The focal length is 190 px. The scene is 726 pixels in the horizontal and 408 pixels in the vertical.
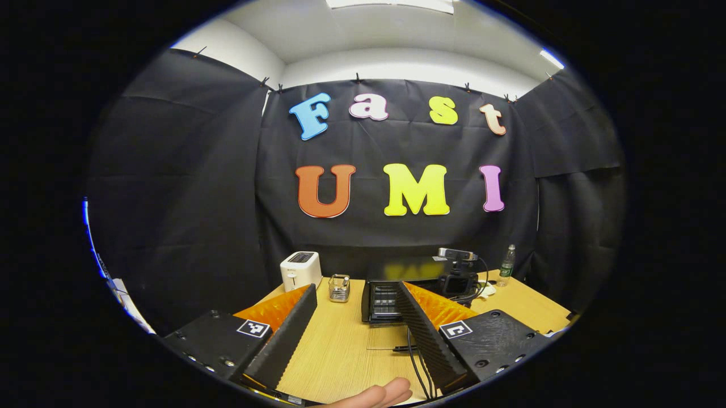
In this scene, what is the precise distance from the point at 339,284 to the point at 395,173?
615 mm

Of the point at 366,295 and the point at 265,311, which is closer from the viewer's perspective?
the point at 265,311

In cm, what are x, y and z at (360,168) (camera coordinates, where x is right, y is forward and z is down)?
(-0.2, 87.5, -22.2)

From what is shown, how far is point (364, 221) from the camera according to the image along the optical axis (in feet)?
2.752

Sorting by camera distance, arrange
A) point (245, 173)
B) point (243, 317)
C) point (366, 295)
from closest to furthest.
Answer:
point (243, 317) → point (366, 295) → point (245, 173)

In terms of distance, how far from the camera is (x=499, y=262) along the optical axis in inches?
30.26

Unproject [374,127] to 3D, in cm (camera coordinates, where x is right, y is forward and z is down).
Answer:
(7.2, 87.0, -48.2)

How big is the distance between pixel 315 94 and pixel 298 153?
1.515ft

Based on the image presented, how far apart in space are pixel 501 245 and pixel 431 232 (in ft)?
1.544

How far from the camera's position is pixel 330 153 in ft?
2.896

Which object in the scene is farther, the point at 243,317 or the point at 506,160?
the point at 506,160

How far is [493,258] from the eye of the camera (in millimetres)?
776

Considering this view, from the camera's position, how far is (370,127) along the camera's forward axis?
2.858 feet

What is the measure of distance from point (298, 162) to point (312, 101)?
46.1cm

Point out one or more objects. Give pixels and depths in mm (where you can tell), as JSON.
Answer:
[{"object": "wooden table", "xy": [334, 351]}, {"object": "plastic bottle", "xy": [507, 265], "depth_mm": 514}, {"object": "oven", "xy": [381, 297]}, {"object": "small glass jar", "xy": [340, 287]}, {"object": "white toaster", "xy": [299, 269], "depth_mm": 555}, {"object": "cable", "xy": [413, 362]}]

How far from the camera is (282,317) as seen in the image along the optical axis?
84mm

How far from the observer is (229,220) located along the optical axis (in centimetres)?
65.5

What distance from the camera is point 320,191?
0.861 meters
